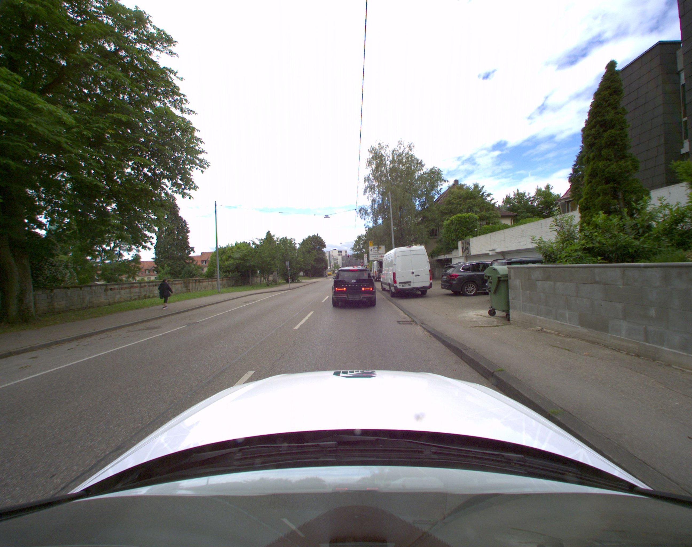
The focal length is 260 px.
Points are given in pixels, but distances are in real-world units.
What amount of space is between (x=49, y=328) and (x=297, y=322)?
29.8 feet

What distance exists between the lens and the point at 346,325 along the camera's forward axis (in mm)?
7353

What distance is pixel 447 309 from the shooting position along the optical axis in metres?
9.00

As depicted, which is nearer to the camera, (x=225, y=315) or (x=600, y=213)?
(x=600, y=213)

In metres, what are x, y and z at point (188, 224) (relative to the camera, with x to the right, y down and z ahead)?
(-35.24, -10.09, 56.06)

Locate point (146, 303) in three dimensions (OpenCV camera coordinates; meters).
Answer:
(-12.42, 1.91, 15.73)

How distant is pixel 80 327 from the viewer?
9102 mm

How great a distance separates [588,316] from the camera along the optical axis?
434 cm

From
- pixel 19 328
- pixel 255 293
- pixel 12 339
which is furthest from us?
pixel 255 293

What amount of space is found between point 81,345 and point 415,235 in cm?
2706

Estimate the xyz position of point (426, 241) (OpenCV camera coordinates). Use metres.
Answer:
(8.66, -3.47, 29.63)

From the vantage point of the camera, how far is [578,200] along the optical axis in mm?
6568

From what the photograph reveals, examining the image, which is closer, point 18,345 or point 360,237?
point 18,345

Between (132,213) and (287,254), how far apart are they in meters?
28.3

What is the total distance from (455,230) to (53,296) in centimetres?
2639

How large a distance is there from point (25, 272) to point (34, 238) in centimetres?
208

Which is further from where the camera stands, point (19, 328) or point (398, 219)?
point (398, 219)

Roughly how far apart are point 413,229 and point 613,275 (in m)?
25.0

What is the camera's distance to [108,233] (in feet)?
46.3

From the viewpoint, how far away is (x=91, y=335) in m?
8.25

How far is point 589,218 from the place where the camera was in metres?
5.98

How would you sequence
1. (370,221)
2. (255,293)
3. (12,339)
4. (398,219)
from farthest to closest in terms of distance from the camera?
(370,221) > (398,219) > (255,293) > (12,339)

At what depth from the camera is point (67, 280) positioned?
14.2 meters
